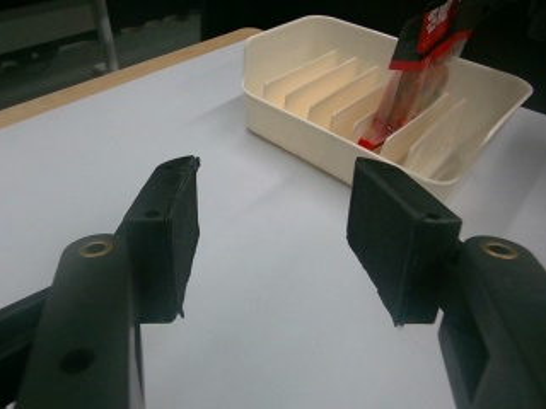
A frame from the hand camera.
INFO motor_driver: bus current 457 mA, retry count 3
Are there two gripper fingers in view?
Yes, there is one finger on each side of the photo.

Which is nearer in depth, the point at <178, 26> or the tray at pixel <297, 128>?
tray at pixel <297, 128>

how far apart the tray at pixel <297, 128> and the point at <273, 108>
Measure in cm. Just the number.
3.0

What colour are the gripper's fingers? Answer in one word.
Black

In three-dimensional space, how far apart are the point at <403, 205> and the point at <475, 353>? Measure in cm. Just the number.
3.3

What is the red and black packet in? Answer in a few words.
A cream tray with dividers

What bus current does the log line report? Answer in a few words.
457 mA

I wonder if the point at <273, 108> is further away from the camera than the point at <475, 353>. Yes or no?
yes

